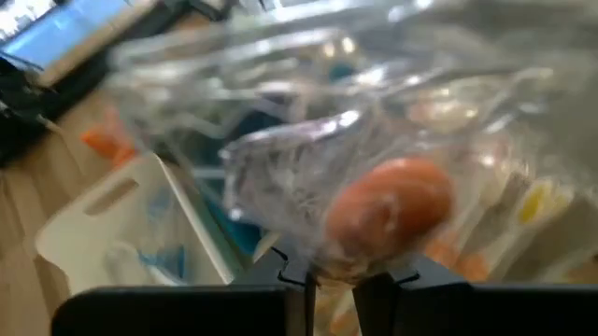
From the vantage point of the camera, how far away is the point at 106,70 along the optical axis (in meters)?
0.52

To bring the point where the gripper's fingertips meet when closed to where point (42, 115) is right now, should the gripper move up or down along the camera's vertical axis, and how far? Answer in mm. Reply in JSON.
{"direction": "up", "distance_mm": 104}

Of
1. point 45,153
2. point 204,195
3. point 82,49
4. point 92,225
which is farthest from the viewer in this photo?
point 82,49

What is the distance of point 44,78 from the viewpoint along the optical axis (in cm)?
55.1

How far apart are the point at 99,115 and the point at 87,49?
0.19 meters

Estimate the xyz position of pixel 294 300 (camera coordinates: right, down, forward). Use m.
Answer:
(-0.001, 0.019, 0.044)

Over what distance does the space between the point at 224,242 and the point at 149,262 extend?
8.3cm

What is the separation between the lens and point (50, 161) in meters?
0.46

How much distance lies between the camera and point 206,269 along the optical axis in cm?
29.6

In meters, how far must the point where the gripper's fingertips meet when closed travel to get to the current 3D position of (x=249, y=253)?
0.15

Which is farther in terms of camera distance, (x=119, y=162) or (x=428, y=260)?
(x=119, y=162)

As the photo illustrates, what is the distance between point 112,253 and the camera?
1.071 feet

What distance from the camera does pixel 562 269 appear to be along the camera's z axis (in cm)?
18.5

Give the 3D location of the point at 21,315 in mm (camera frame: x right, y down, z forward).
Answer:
(-320, 168, 339)

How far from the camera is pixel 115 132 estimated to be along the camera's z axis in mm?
411

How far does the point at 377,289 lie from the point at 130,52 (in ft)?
1.93

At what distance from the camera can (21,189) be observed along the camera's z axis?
44.2 cm

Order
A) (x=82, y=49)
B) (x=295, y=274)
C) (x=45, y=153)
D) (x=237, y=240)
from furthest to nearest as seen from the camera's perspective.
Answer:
(x=82, y=49) > (x=45, y=153) > (x=237, y=240) > (x=295, y=274)

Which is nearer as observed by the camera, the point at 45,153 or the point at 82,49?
the point at 45,153

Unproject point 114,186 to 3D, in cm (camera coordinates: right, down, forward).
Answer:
(-19.4, 1.9, 30.5)

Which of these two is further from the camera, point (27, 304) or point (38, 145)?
point (38, 145)

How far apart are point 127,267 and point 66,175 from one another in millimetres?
212

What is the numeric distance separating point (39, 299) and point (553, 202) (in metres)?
0.50

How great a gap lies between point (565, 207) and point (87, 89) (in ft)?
2.11

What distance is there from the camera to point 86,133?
431 millimetres

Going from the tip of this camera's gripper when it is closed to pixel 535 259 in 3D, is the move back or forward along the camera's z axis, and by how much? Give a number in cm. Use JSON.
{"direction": "forward", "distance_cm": 7.9}

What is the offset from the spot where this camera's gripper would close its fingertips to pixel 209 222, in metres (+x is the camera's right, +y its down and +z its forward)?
(-0.091, 0.028, 0.145)
